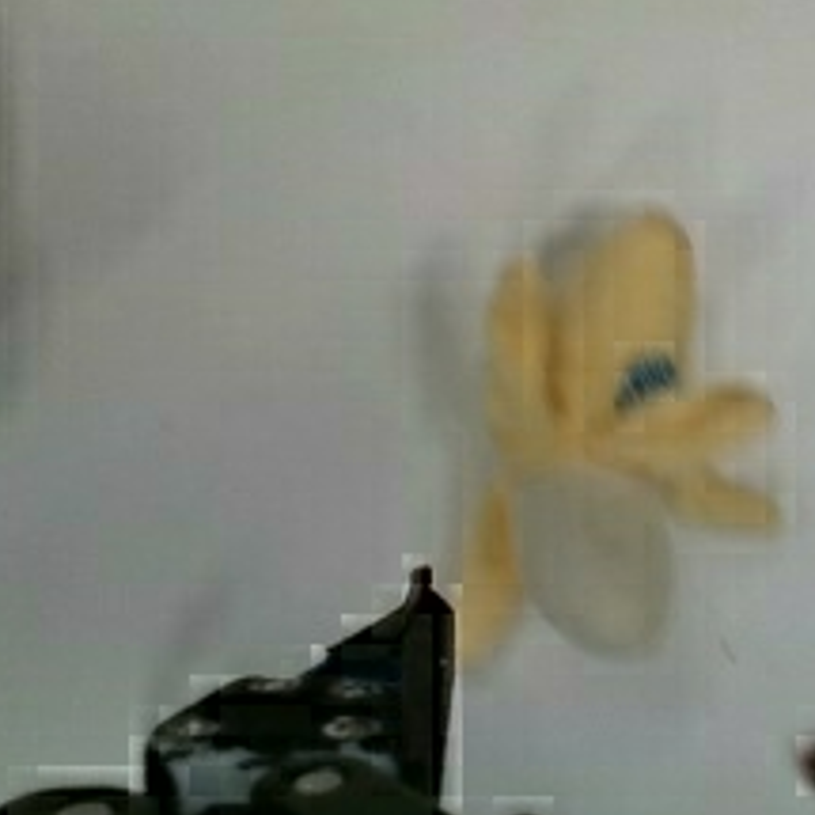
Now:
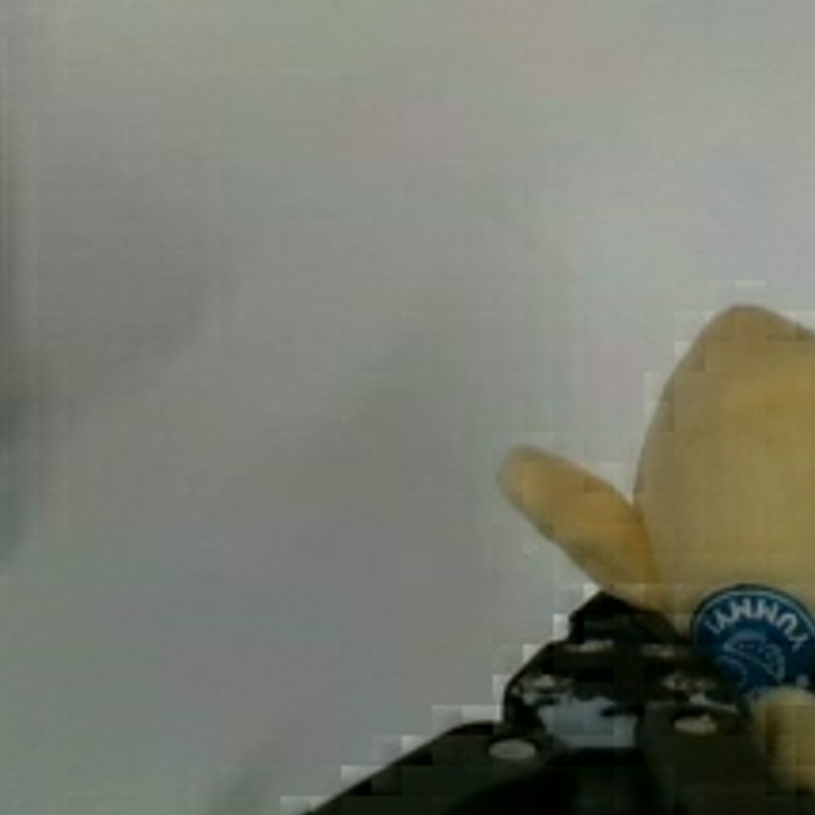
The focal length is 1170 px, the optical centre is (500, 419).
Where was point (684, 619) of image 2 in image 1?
moved
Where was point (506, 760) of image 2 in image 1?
on the gripper
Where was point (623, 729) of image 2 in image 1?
on the gripper
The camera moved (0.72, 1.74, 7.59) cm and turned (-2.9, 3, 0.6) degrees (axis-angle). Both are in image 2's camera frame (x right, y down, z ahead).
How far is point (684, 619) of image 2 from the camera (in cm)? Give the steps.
Same point in image 1: it moved, so can't triangulate
Estimated depth ≈ 16.2 cm
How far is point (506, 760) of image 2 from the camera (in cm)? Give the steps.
Same point in image 1: it moves with the camera, so can't triangulate
Estimated depth ≈ 10.9 cm
